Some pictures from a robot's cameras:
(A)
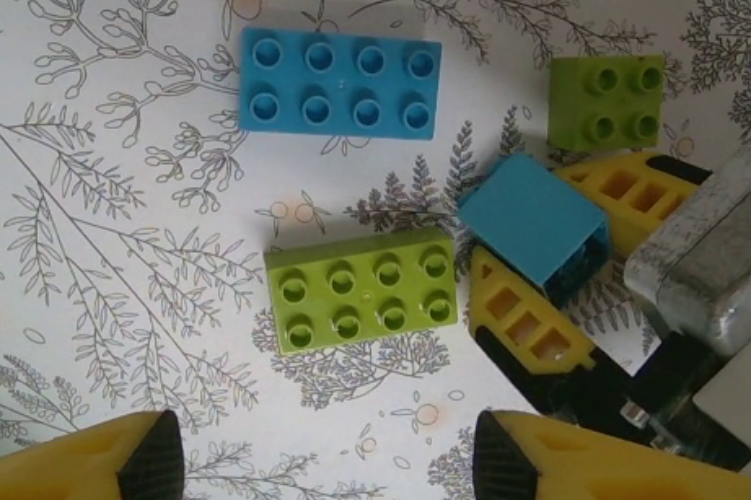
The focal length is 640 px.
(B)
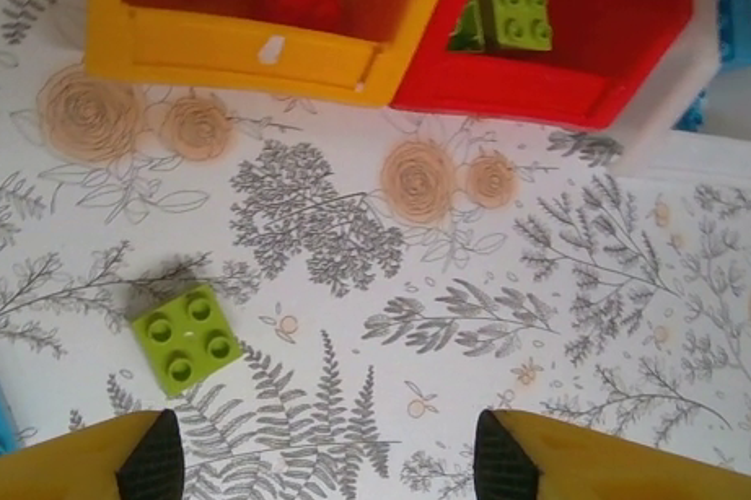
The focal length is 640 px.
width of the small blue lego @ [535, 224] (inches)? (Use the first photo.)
roughly 1.3 in

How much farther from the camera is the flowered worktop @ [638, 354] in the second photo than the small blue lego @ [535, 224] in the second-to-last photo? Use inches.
5.3 in

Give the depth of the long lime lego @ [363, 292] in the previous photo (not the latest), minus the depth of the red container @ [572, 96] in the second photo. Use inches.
-3.1 in

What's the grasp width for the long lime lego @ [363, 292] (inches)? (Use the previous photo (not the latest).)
roughly 1.4 in

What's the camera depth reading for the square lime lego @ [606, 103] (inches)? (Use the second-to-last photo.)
roughly 8.4 in

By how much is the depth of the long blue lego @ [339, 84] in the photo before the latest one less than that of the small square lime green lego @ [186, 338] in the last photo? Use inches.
1.3 in

